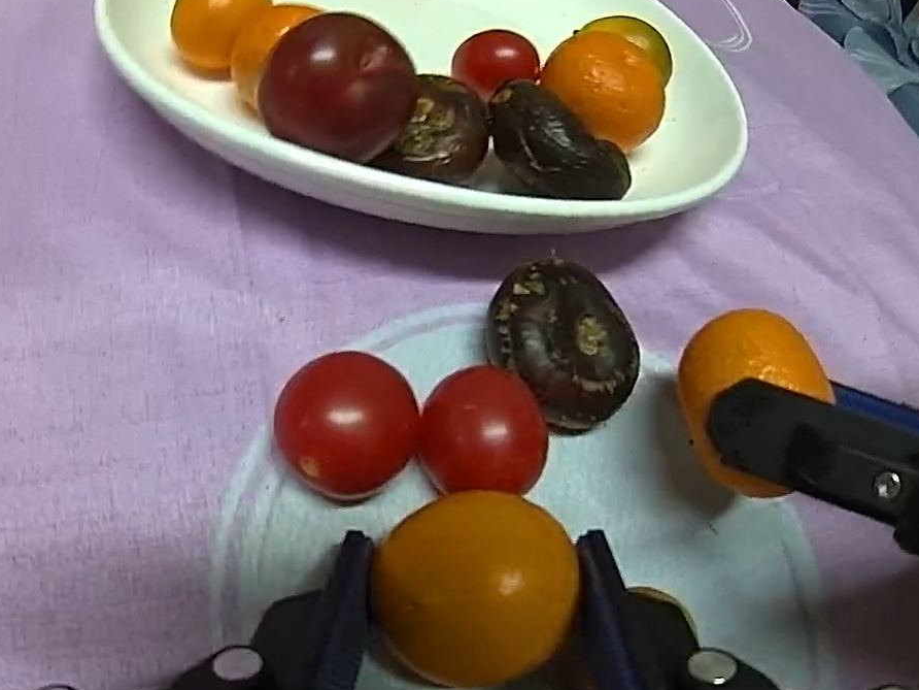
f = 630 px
1. Determine whether the orange tomato at column 473, row 589 is narrower than 20 millimetres.
A. Yes
B. No
B
2. Between the dark chestnut-like fruit at column 563, row 345 and the orange tomato at column 473, row 589, which is at greater depth?
A. the dark chestnut-like fruit
B. the orange tomato
A
3. How far from the camera would you say the white oval plate at column 700, row 185 is?
A. 98 millimetres
B. 319 millimetres
C. 177 millimetres
D. 574 millimetres
C
4. Estimate the distance from the camera to the dark plum at column 336, row 87.
A. 202 millimetres
B. 128 millimetres
B
